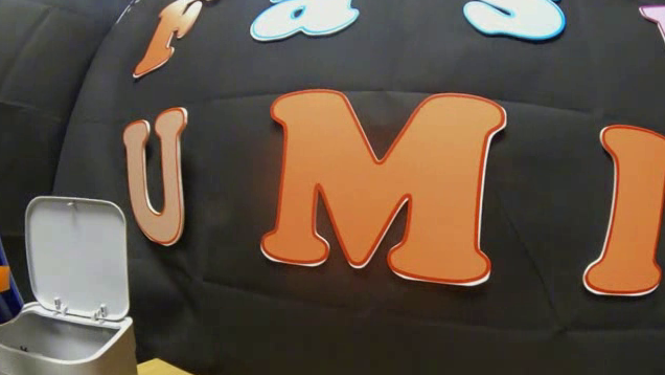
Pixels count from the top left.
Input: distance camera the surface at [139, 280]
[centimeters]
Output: 69.1 cm
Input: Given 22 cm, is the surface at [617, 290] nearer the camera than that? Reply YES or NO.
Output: NO
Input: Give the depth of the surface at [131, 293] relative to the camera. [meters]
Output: 0.709 m
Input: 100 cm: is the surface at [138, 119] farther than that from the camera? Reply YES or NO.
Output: NO
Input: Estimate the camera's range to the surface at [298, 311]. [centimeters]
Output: 51.9 cm
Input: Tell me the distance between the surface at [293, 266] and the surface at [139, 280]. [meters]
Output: 0.457 m
